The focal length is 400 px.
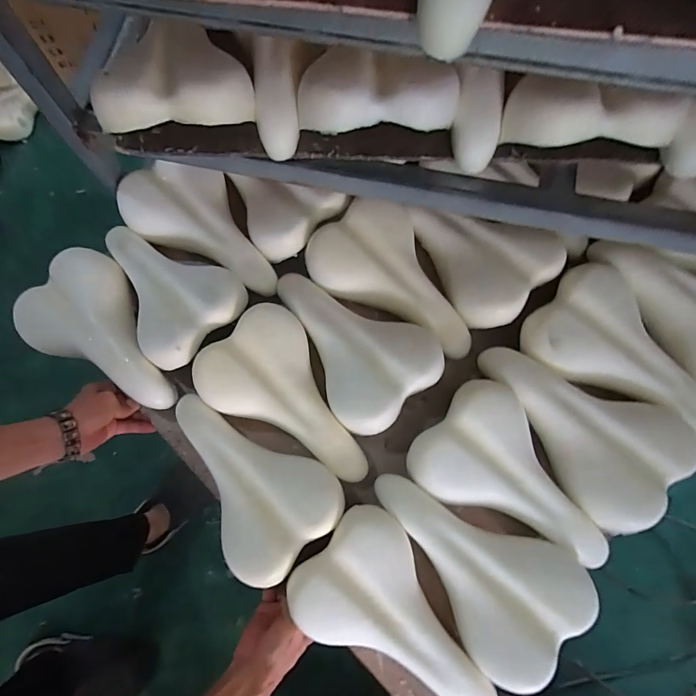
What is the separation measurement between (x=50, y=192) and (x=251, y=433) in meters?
1.267

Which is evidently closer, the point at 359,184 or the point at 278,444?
the point at 359,184

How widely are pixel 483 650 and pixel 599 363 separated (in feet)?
1.191

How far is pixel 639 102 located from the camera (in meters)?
0.409

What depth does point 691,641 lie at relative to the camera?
3.032 ft

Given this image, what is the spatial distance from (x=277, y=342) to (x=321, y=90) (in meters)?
0.269

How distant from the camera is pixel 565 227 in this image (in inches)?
18.88

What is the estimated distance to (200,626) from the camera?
0.860 m

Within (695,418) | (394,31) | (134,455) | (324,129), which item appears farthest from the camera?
(134,455)

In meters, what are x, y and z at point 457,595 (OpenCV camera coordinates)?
(0.125, 0.287, 0.451)

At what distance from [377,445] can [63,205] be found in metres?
1.348

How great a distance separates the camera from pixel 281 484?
0.470m

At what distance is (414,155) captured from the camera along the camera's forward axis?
46.9 centimetres

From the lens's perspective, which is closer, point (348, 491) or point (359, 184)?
point (359, 184)

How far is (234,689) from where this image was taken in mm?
389

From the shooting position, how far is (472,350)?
570 millimetres

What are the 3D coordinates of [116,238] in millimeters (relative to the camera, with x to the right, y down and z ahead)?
(-341, -159, 572)

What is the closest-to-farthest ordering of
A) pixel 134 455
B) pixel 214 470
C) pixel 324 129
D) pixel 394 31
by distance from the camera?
pixel 394 31 < pixel 324 129 < pixel 214 470 < pixel 134 455

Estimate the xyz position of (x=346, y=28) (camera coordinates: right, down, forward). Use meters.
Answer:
(-0.003, -0.235, 0.316)

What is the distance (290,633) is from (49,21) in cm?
88.9

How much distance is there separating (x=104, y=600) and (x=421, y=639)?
2.725 feet

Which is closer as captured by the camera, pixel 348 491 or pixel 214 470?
pixel 214 470

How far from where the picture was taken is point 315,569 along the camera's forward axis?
1.418 ft
